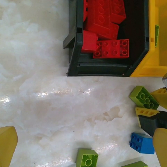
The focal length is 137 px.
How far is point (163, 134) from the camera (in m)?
0.083
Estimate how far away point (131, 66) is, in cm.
23.8
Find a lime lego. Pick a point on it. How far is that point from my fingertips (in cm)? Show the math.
Where the fingertips would meet: at (85, 134), depth ≈ 9.4 cm
Lime lego: at (87, 158), depth ≈ 23.8 cm
Forward = object depth - fingertip depth = 23.8 - 9.4 = 14.4 cm
Right of the fingertips ≈ 0.5 cm
Down from the fingertips ≈ 9.5 cm
Total distance = √(forward² + right² + down²) = √(14.4² + 0.5² + 9.5²) = 17.3 cm
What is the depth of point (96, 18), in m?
0.212
